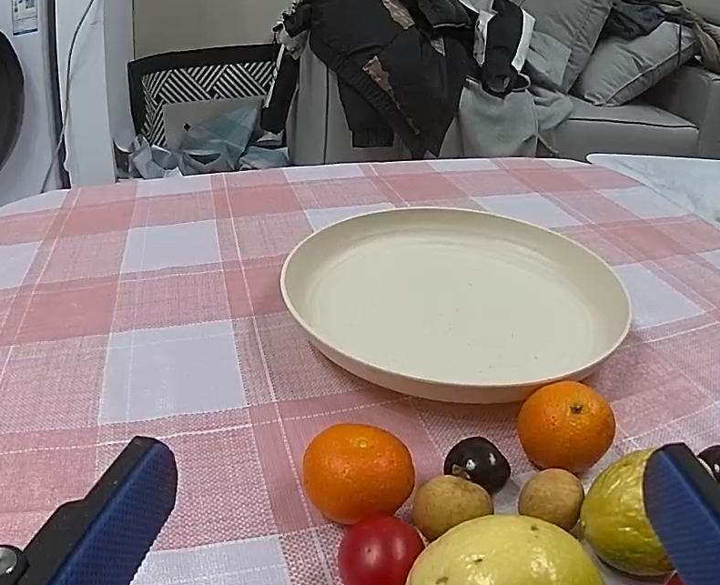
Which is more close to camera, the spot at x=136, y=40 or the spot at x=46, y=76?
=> the spot at x=46, y=76
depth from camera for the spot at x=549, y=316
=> 12.5 in
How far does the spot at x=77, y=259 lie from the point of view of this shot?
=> 14.7 in
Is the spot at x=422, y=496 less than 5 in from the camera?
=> no
